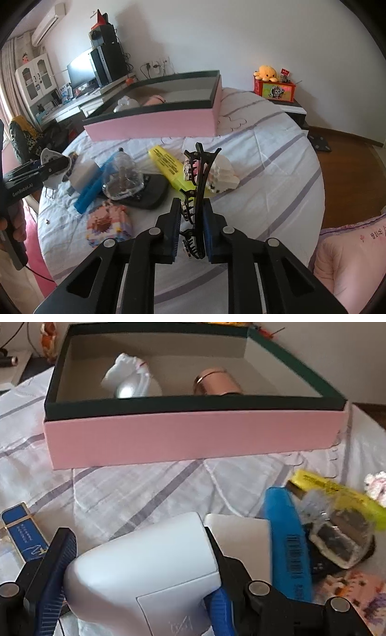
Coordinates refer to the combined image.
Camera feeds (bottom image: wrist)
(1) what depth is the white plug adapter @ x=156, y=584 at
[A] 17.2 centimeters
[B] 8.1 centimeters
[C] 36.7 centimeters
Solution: [B]
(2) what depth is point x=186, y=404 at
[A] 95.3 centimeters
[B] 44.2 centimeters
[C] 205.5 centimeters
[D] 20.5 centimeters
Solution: [D]
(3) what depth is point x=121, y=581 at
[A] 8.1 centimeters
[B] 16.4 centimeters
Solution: [A]
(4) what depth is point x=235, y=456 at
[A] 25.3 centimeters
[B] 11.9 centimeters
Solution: [A]
